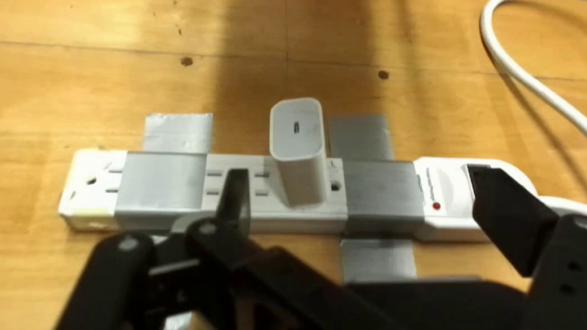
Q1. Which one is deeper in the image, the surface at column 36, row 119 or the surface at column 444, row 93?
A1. surface at column 444, row 93

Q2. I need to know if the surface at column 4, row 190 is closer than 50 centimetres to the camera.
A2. yes

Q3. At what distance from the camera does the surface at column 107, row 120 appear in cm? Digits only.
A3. 29.5

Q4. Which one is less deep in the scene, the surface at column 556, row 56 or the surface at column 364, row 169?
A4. surface at column 364, row 169

